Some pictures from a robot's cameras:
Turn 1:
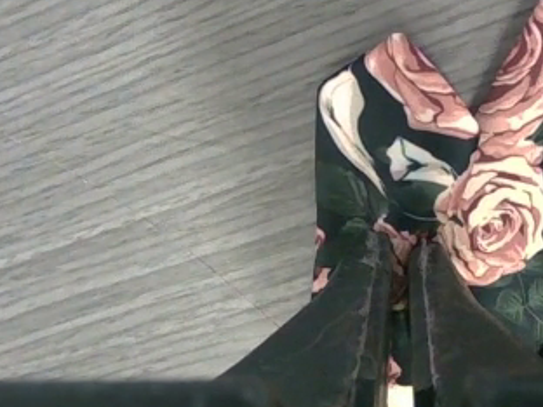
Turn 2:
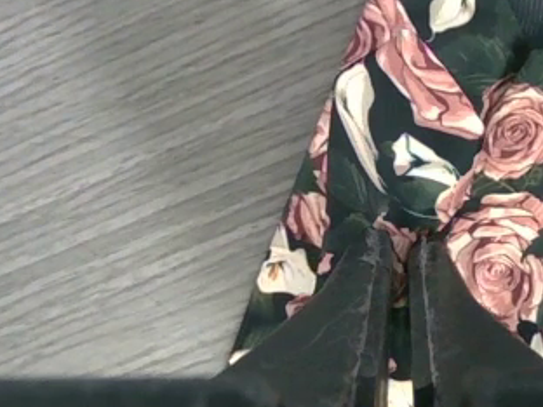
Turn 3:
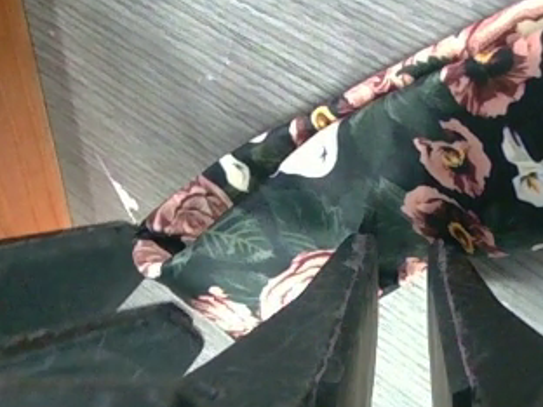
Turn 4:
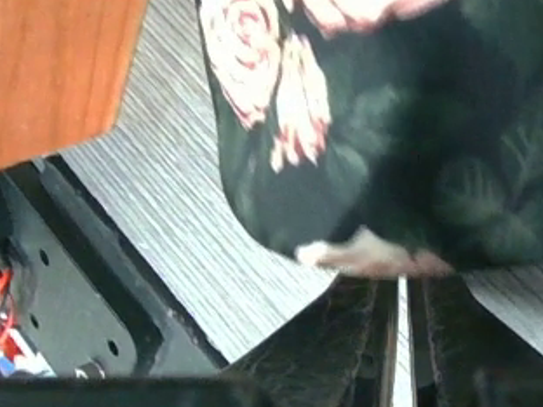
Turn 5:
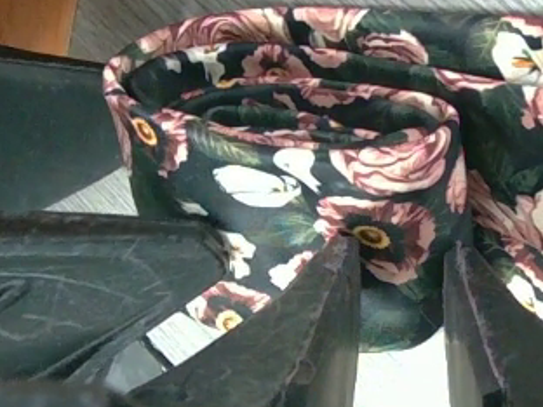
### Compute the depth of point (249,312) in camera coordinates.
163 mm

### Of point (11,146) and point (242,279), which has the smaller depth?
Point (242,279)

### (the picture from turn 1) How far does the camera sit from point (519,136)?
131 mm

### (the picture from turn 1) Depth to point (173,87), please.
151 mm

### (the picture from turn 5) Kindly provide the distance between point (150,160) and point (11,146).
61 mm

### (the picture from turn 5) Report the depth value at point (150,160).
155 mm

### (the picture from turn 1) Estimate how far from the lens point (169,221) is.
163 mm

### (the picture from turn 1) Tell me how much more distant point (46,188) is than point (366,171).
27 mm

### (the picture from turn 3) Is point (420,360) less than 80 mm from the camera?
No

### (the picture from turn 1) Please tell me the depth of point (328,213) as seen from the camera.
149 mm

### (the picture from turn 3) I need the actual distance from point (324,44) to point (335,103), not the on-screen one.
11 mm

